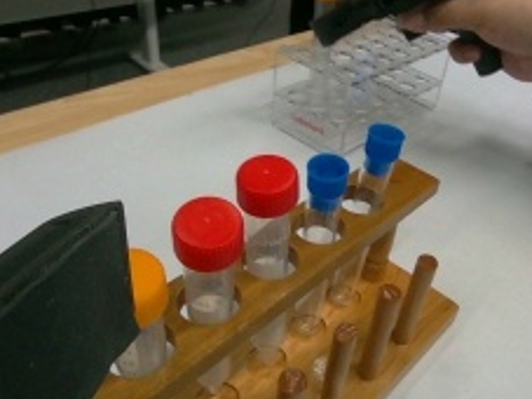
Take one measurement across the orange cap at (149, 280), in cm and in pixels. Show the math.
Actual size ≈ 2.0 cm
Edge pixels: (146, 252), (154, 322)
Size in the image = √((154 - 146)² + (322 - 252)²) = 70 px
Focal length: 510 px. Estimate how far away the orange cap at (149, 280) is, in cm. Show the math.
Depth = focal length × actual size / size in the image = 510 × 2.0 / 70 = 14.6 cm
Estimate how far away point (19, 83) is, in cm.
173.6
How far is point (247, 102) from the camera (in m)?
0.490
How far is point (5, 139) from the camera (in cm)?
43.2
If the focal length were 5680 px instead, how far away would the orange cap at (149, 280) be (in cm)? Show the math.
Depth = focal length × actual size / size in the image = 5680 × 2.0 / 70 = 162.3 cm
